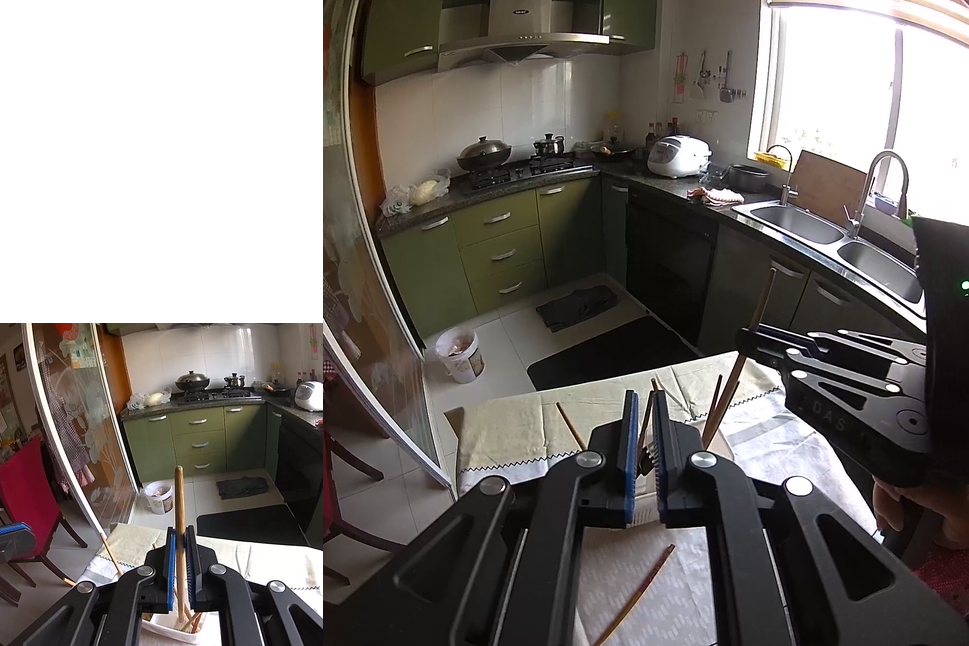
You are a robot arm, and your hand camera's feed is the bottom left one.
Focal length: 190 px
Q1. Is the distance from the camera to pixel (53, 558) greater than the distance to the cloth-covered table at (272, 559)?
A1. Yes.

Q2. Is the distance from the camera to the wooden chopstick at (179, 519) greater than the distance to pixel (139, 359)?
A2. No.

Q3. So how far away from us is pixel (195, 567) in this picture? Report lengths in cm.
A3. About 8.3 cm.

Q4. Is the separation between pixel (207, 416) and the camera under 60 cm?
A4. No.

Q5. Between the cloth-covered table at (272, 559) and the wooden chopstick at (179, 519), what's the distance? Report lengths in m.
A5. About 0.381 m.

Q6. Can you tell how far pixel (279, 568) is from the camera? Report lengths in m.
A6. About 0.342 m.

